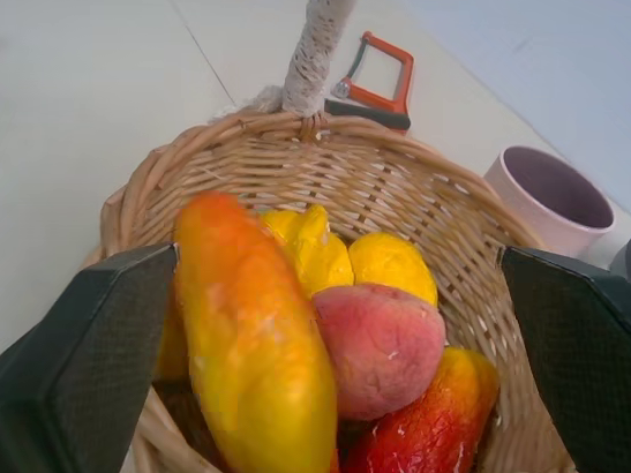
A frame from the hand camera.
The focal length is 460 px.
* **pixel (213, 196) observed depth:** 18.8 centimetres.
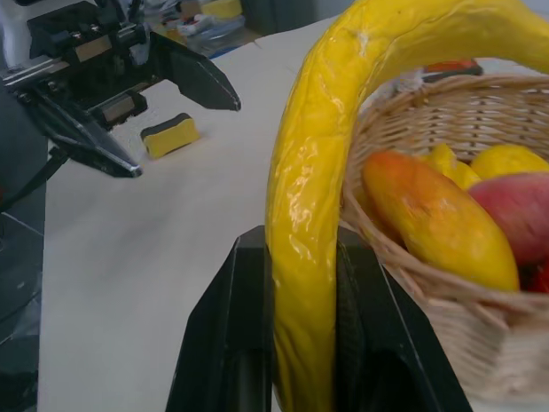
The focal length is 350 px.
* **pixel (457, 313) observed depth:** 16.1 centimetres.
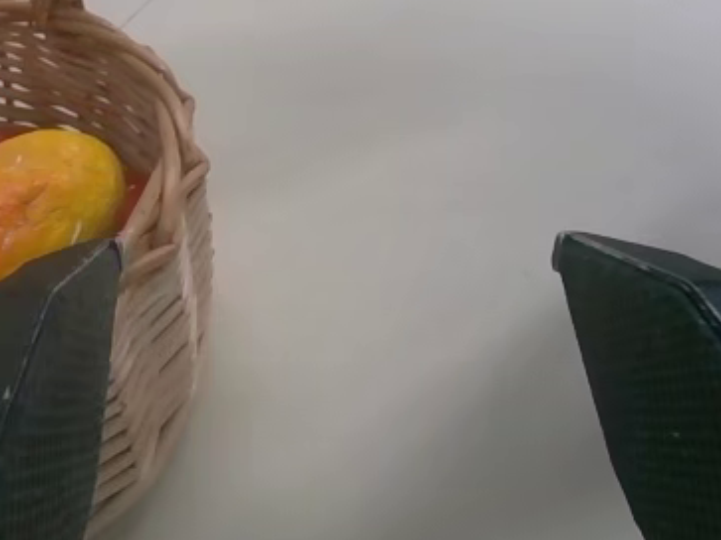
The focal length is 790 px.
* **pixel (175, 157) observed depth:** 20.3 centimetres.
